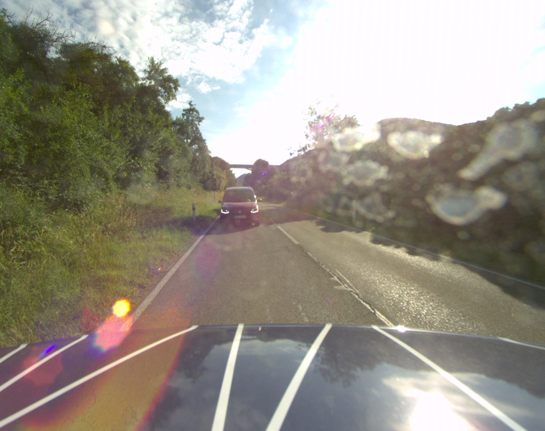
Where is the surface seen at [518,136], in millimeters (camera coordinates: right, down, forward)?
(6907, -2309, 8194)

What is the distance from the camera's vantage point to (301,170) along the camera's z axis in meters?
45.2

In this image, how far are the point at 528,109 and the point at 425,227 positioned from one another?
19.8 ft

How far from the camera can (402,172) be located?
1429cm

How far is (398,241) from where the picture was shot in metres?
8.95

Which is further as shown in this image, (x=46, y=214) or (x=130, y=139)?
(x=130, y=139)

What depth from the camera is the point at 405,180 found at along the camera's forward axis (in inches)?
545

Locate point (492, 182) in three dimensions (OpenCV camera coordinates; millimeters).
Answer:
(7172, -1133, 9575)

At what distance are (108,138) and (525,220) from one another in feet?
52.7

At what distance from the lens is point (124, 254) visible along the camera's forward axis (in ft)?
18.5

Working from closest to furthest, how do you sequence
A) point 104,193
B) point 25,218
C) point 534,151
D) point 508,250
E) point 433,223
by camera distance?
1. point 25,218
2. point 534,151
3. point 508,250
4. point 104,193
5. point 433,223

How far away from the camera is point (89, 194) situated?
770 centimetres

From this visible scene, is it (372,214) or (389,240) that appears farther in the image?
(372,214)

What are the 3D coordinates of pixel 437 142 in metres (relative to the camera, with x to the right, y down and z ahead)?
(6.85, -3.13, 11.73)

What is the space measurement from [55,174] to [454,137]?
13956 millimetres

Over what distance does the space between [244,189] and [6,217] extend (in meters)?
9.98

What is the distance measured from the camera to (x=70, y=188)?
727 cm

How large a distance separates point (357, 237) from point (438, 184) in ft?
15.8

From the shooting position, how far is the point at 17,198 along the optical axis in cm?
551

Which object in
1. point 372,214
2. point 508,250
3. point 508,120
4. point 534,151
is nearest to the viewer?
point 534,151

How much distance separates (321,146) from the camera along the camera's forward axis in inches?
1197

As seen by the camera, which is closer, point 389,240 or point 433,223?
point 389,240

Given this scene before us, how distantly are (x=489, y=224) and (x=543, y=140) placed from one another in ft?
10.4
